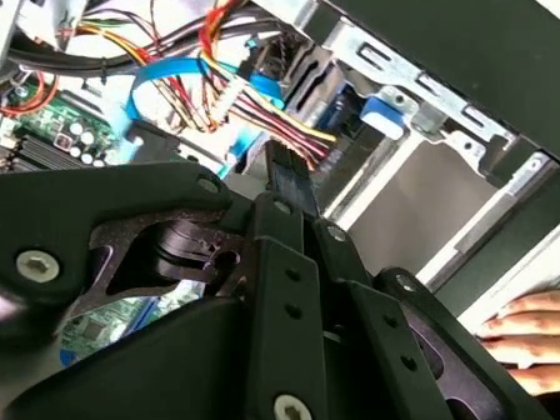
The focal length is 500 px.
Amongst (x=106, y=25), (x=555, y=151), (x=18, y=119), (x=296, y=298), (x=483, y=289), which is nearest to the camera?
(x=296, y=298)

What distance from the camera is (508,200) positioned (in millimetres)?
204

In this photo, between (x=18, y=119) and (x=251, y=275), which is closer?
(x=251, y=275)

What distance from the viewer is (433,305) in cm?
12.2

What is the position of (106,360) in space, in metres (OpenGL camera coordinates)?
(-0.024, -0.021, -0.067)

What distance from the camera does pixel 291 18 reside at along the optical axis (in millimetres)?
165

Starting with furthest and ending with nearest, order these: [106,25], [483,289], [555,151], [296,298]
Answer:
[106,25] → [483,289] → [555,151] → [296,298]

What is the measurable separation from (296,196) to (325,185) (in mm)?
72

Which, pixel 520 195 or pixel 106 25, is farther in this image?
pixel 106 25

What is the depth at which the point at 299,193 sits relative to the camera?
5.72 inches

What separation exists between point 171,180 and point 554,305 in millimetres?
425

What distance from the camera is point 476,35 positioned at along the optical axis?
6.56 inches

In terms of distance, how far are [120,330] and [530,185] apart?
0.352 meters

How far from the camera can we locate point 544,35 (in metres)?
0.168

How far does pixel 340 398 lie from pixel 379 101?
0.136 metres

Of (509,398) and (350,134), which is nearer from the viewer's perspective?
(509,398)

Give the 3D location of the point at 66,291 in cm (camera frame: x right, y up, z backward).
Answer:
(-3.0, -1.2, -6.8)

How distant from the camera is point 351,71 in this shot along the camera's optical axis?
0.209m

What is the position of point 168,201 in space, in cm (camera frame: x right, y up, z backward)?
(-2.3, 0.2, -10.0)

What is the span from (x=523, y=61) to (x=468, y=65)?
19 millimetres

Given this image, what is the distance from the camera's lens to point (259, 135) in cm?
27.7

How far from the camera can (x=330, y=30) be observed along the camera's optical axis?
0.549 feet

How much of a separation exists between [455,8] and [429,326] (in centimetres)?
10.6
